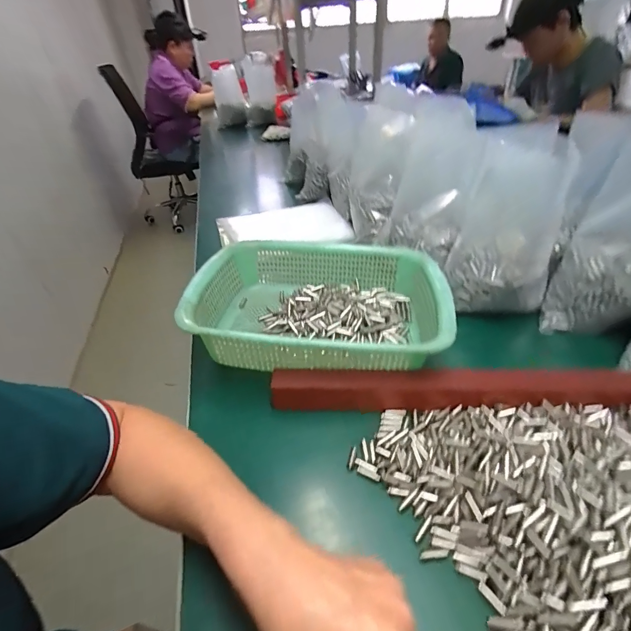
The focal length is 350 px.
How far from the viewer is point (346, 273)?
1.718ft

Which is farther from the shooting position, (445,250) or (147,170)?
(147,170)

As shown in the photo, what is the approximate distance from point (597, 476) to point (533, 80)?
4.883ft

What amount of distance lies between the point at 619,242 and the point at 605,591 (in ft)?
1.184

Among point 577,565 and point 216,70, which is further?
point 216,70

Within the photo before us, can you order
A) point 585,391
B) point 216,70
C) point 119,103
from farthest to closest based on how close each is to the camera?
point 119,103 > point 216,70 > point 585,391

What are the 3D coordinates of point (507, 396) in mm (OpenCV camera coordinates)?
(193, 80, 348)

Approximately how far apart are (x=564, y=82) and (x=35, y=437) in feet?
5.520

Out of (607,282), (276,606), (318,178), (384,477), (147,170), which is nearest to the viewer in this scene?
(276,606)

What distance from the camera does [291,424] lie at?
37.2 centimetres

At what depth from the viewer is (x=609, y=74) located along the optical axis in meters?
1.120

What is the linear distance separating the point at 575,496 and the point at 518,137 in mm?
416

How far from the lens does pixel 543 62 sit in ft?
3.831

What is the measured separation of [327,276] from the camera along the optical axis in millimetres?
530

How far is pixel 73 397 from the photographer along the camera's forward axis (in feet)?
0.912

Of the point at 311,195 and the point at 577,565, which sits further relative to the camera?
the point at 311,195

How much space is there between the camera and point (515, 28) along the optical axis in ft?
3.893

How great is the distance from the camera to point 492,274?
0.437 m

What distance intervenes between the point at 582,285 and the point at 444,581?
0.372m

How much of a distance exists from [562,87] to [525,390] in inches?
54.96

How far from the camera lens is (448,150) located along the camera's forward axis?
0.512 m

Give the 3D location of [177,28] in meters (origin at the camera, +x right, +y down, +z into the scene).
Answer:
(-0.833, -1.741, 2.073)

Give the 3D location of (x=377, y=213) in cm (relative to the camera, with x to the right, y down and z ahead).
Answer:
(11.2, -18.5, 62.1)
